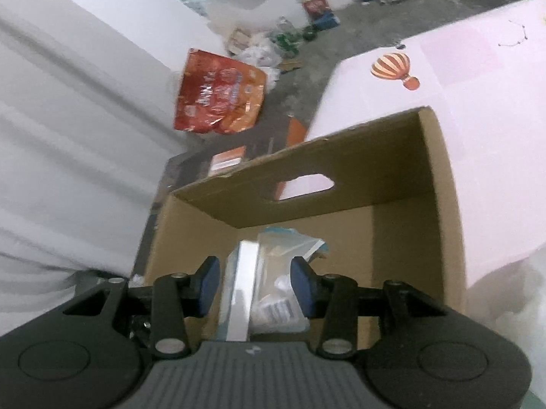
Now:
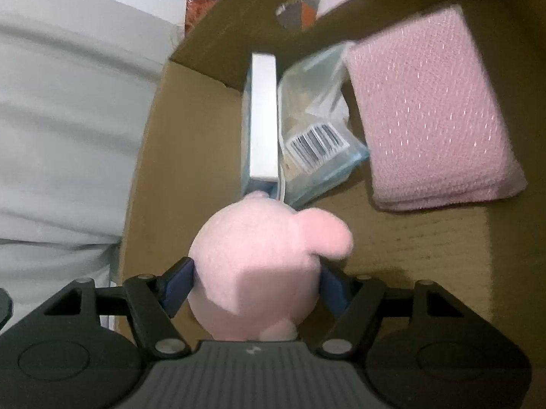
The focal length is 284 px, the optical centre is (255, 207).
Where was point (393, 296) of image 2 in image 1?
on the gripper
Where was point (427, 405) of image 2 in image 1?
on the gripper
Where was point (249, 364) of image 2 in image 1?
on the gripper
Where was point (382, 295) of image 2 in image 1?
on the gripper
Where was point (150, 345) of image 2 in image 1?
on the gripper
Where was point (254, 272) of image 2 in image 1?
out of view
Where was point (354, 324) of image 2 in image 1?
on the gripper
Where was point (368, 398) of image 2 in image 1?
on the gripper
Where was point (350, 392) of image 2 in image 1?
on the gripper
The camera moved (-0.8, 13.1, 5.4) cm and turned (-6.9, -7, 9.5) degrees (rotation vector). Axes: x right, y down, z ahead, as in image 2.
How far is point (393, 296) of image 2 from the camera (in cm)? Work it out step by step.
Match in image 1: it moves with the camera, so can't triangulate
Estimated depth ≈ 8.5 cm
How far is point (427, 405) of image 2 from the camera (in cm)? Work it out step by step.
Match in image 1: it moves with the camera, so can't triangulate
Estimated depth ≈ 3.6 cm
